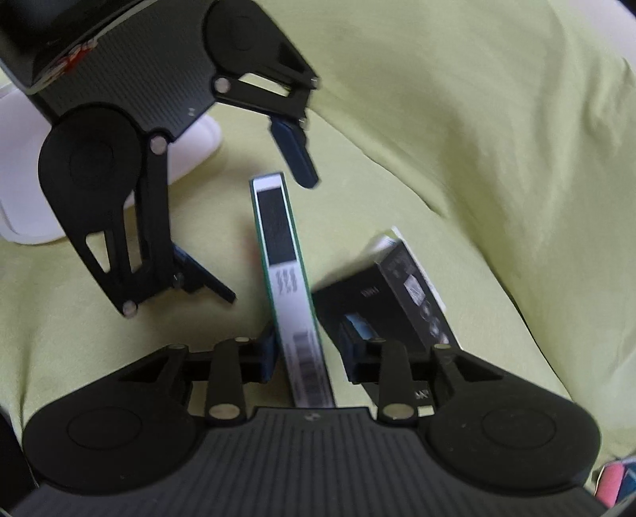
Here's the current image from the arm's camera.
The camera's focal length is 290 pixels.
Estimate the camera's range to the point at (x=145, y=338).
Approx. 14.9 cm.
Could you check which is nearer to the camera, the point at (x=429, y=170) or the point at (x=163, y=252)?
The point at (x=163, y=252).
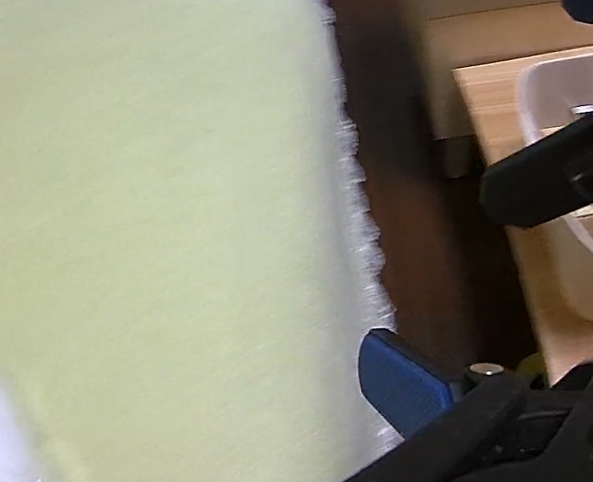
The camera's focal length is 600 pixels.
Estimate the camera's range to the point at (x=267, y=361).
Approx. 28.7 cm.
Could you check which is nearer to the camera, the point at (x=37, y=88) or the point at (x=415, y=37)?
The point at (x=37, y=88).
